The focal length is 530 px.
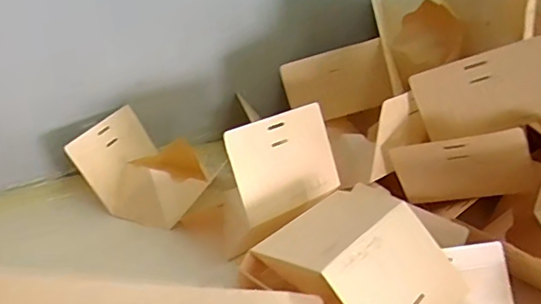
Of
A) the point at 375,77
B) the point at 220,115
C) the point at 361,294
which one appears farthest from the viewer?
the point at 220,115

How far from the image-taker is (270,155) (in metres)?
0.525

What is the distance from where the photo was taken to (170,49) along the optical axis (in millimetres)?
827

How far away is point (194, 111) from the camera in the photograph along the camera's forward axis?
77.6cm

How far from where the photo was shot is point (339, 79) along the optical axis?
25.72 inches

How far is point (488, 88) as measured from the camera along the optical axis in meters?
0.537

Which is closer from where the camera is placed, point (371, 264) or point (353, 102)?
point (371, 264)

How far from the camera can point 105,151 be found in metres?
0.631

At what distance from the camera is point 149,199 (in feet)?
1.939

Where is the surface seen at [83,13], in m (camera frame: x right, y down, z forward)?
(-0.322, -0.237, 0.913)

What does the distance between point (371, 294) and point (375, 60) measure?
0.323 meters

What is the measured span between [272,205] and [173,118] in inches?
12.33

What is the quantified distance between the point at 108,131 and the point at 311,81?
0.256m

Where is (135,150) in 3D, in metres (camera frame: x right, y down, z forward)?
(-0.170, -0.002, 0.671)

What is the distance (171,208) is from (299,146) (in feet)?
0.540

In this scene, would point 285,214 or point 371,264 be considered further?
point 285,214

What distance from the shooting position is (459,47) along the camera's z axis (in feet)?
2.222

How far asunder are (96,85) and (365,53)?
1.487 feet

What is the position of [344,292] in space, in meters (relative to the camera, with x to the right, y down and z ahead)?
(0.053, 0.101, 0.382)

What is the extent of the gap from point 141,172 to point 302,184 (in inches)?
7.19

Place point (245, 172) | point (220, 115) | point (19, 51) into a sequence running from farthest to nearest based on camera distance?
point (19, 51) > point (220, 115) > point (245, 172)

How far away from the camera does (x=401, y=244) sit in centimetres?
43.9

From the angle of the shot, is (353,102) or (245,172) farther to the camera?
(353,102)
